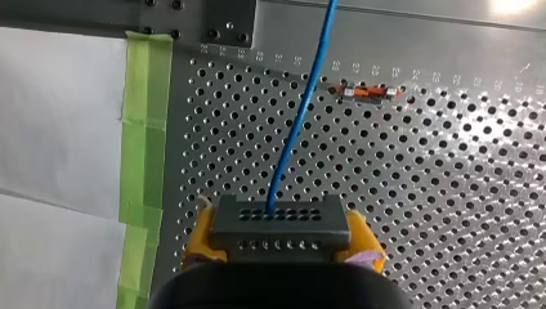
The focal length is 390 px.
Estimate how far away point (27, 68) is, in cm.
43.9
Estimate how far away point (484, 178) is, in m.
0.403
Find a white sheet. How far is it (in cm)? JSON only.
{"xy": [61, 68], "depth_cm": 43.4}
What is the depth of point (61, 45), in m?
0.429
